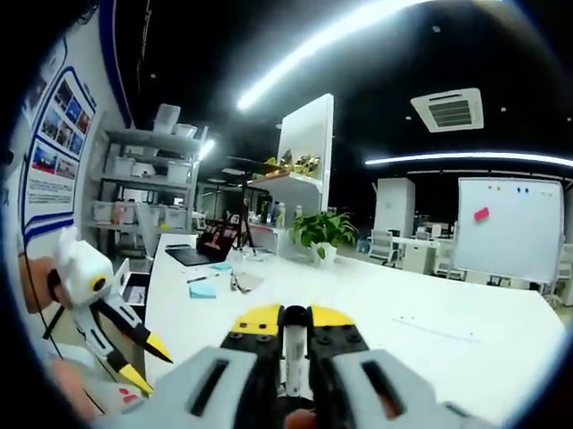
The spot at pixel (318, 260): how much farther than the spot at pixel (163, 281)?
51.1 centimeters
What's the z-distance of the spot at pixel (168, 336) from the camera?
25.4 centimeters
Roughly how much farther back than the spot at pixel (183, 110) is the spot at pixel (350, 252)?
183.2 centimeters
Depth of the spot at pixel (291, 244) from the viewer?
119.3 centimeters
